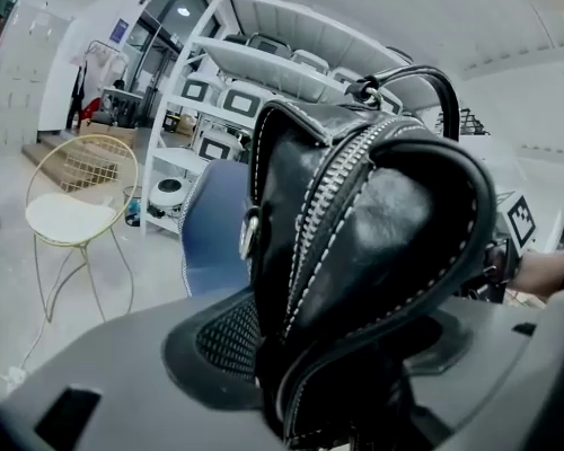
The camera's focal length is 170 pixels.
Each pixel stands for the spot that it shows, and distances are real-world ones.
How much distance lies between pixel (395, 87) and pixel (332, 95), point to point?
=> 58.1 centimetres.
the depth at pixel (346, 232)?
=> 7.0 centimetres.
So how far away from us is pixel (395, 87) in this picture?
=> 89.9 centimetres.
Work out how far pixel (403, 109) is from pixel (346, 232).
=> 165.5 centimetres.
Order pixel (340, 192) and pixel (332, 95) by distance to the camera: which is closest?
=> Pixel (340, 192).
